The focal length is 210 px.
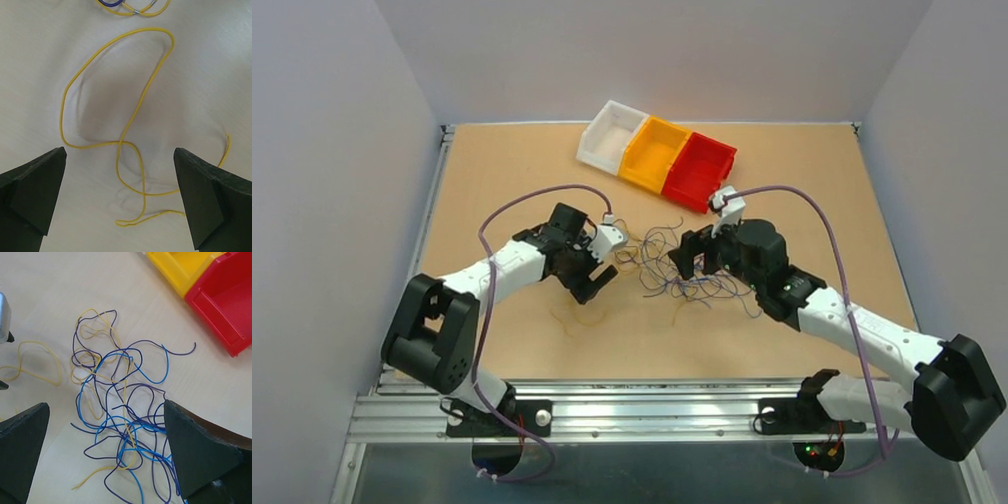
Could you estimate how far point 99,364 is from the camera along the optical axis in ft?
1.102

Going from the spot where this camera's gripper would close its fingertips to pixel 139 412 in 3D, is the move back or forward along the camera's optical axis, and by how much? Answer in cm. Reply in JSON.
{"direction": "forward", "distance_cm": 15.8}

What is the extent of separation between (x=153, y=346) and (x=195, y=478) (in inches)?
10.44

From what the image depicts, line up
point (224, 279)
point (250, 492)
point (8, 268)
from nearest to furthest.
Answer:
point (250, 492), point (224, 279), point (8, 268)

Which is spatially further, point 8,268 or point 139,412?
point 8,268

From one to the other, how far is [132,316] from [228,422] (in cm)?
22.4

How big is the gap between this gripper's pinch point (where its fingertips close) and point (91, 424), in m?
0.171

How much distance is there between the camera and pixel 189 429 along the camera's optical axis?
10.1 cm

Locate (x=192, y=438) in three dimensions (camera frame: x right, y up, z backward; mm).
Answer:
(31, -28, -97)

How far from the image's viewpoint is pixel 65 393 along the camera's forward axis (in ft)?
1.084

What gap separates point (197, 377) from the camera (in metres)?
0.315

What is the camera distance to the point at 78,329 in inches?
14.59

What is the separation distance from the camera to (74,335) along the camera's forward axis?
367 mm

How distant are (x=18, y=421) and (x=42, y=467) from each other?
0.233 meters

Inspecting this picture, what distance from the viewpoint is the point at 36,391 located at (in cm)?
33.8

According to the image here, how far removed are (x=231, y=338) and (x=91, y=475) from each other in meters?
0.269

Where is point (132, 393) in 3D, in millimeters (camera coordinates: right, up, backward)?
(9, -24, -318)

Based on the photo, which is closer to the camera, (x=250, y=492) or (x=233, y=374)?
(x=250, y=492)

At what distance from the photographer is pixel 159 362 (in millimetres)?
330

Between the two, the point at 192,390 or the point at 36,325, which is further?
the point at 36,325

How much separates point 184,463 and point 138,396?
207 millimetres

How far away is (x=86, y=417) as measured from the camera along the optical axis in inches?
12.34

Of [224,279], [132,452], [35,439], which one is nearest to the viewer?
[35,439]

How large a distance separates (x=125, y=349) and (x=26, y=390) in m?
0.182

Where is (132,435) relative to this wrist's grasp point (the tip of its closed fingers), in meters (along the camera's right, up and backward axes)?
(0.023, -0.062, -0.148)

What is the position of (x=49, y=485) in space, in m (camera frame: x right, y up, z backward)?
(-0.108, -0.153, -0.285)

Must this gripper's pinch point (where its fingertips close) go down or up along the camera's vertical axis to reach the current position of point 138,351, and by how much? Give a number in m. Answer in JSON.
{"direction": "up", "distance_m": 0.063}
